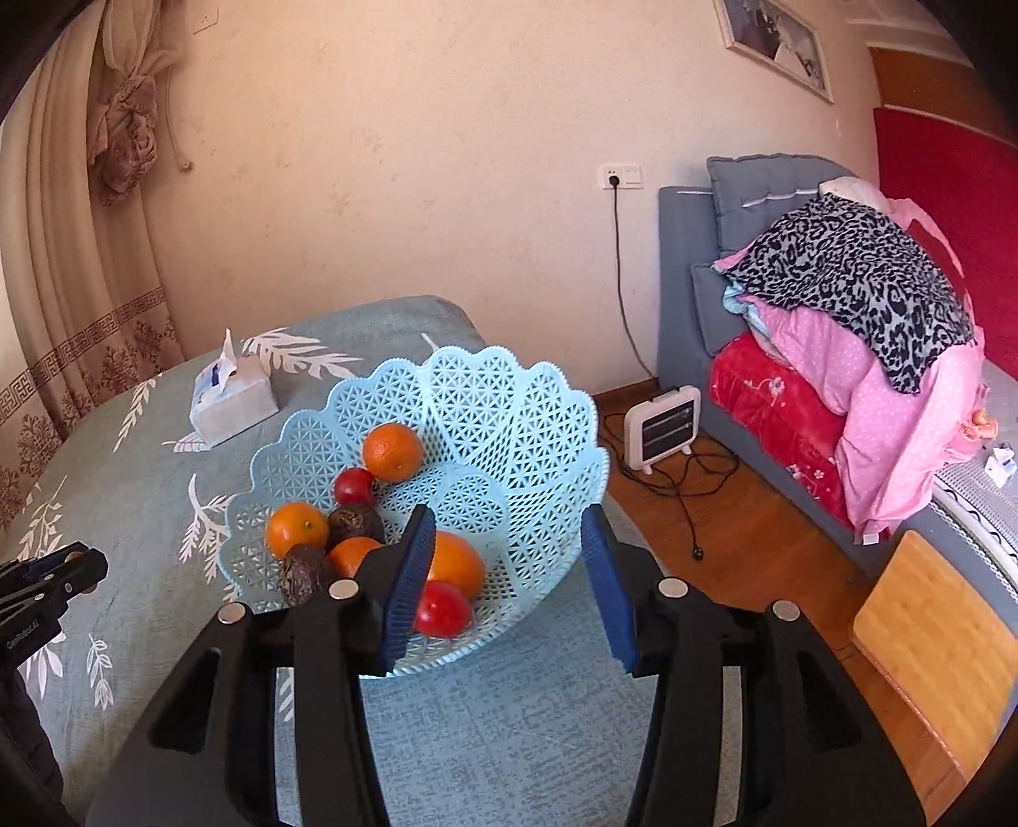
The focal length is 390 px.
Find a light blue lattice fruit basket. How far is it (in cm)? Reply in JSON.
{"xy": [510, 475], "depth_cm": 23.5}
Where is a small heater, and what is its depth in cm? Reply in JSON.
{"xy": [662, 426], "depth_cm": 121.6}
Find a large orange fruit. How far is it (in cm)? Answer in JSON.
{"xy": [394, 455], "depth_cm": 23.4}
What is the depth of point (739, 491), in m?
1.112
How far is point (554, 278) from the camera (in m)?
1.249
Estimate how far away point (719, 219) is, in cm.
112.3
